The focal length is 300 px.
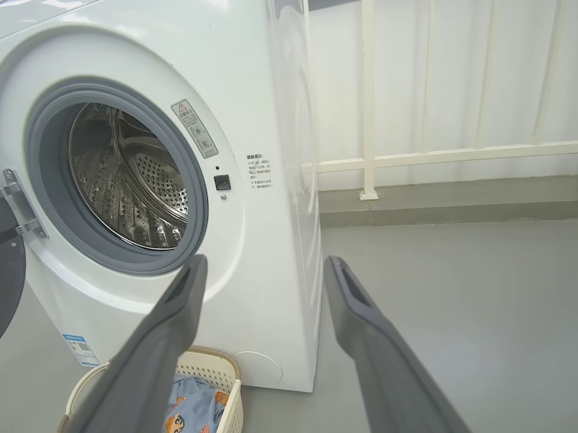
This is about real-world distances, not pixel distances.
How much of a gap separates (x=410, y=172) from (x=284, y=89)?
1.058 m

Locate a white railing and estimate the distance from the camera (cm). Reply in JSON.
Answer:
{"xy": [473, 151], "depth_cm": 110.0}

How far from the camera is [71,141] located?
0.490m

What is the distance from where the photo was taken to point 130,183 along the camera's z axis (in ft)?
2.408

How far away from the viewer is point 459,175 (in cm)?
126.0

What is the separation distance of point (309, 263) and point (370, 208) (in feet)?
2.106

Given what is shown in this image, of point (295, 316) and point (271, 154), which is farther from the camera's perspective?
point (295, 316)

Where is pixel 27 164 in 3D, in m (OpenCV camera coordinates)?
(-0.432, -0.087, 0.433)

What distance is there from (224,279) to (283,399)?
0.969 ft

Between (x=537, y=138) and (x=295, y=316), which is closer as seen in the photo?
(x=295, y=316)

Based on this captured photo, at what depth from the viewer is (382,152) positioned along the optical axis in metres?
1.171

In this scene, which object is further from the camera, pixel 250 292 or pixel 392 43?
pixel 392 43

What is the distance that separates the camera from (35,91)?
37.8 centimetres

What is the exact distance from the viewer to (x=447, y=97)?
1053mm

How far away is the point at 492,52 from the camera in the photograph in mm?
955

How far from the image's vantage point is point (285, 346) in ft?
1.672

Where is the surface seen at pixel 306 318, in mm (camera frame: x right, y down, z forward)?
(27, 171, 497)

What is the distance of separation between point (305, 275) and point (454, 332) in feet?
1.432
